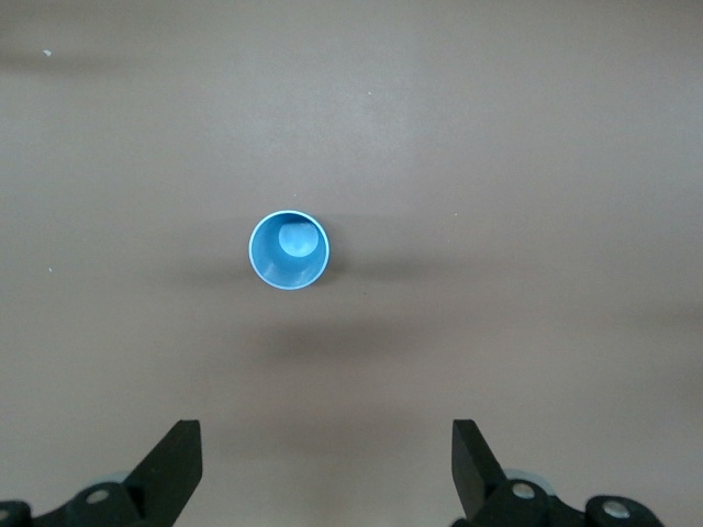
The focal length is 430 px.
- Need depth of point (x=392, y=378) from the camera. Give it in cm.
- That's 56cm.
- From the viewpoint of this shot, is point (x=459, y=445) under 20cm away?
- Yep
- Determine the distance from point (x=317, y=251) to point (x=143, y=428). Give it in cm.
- About 34cm apart.
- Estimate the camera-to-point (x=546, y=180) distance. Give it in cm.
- It's roughly 52cm from the lens.
